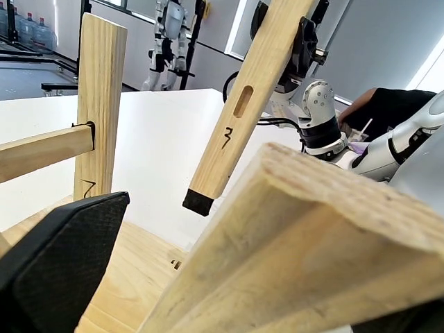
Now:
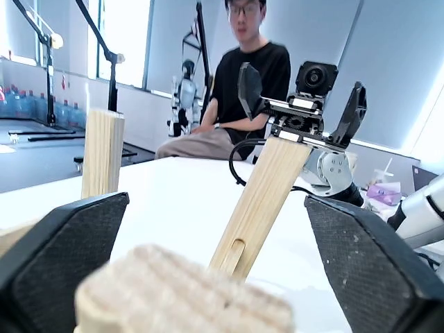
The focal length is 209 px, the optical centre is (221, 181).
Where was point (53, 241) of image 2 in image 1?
on the gripper
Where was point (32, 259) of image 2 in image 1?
on the gripper
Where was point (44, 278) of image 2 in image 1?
on the gripper
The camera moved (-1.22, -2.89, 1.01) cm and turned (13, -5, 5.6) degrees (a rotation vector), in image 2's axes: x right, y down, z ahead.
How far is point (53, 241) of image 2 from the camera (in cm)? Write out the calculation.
In image 1: it moves with the camera, so can't triangulate
Depth ≈ 5.5 cm
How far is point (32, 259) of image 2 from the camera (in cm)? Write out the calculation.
In image 1: it moves with the camera, so can't triangulate
Depth ≈ 4.8 cm
